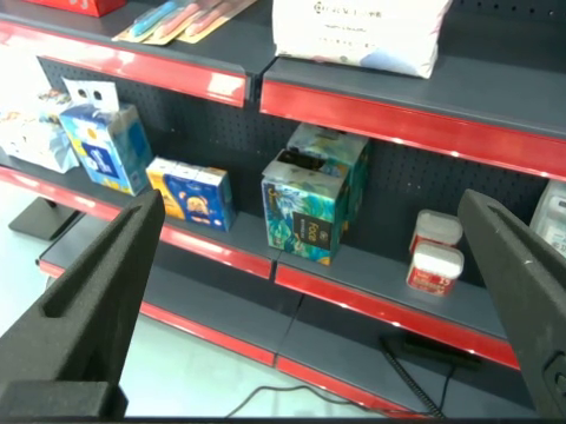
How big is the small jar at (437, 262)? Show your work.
Physical size ≈ 8.9 cm
Edge pixels: (429, 293), (442, 245)
Size in pixels = √((442 − 429)² + (293 − 245)²) = 50 px
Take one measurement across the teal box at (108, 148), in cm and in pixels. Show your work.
Physical size ≈ 14.8 cm
Edge pixels: (82, 162), (143, 131)
Size in pixels = √((143 − 82)² + (162 − 131)²) = 68 px
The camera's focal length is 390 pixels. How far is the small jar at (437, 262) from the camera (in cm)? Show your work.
Depth = focal length × physical size ÷ size in pixels = 390 × 8.9 ÷ 50 = 69.4 cm
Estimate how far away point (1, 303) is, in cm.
118.1
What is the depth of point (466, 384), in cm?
94.2
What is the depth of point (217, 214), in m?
0.749
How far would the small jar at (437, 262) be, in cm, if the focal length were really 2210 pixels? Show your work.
Depth = focal length × physical size ÷ size in pixels = 2210 × 8.9 ÷ 50 = 393.4 cm
